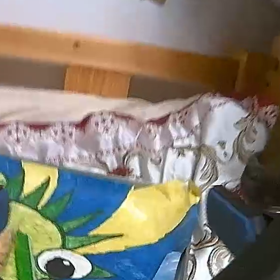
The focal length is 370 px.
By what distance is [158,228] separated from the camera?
418 mm

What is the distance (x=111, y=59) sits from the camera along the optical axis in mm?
669

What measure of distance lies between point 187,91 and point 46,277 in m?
0.474

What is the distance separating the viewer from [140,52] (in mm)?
673

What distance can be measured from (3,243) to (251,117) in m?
0.371

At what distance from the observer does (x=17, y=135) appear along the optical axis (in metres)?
0.551

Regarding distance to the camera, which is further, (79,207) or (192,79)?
(192,79)

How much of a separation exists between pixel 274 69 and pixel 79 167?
0.423m

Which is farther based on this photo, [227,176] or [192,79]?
[192,79]

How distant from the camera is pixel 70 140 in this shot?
56.5 cm

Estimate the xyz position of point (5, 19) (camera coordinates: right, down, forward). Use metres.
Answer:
(-0.264, -0.235, 0.674)

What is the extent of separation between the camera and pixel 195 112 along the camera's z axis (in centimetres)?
59.3

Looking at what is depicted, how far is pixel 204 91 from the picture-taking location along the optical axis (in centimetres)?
71.3

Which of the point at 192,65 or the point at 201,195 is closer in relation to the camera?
the point at 201,195

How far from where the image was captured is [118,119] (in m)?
0.584

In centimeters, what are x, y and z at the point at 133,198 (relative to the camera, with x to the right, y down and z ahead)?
(-0.8, 7.3, 46.1)

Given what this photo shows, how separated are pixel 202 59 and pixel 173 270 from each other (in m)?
0.462
